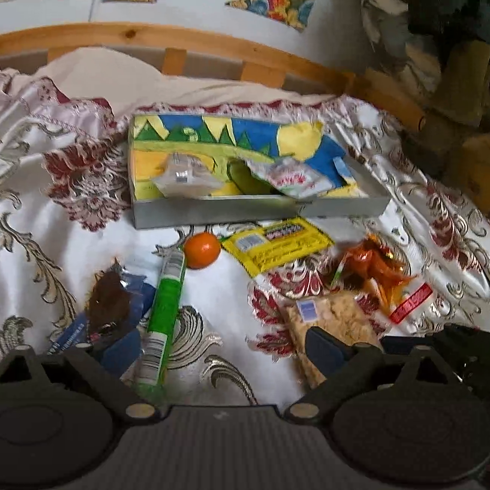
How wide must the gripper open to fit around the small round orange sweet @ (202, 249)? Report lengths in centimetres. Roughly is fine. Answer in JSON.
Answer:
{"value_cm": 3}
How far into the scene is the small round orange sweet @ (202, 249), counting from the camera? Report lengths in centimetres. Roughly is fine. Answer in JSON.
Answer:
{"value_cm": 23}
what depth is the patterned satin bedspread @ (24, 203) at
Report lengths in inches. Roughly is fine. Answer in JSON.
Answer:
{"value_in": 8}
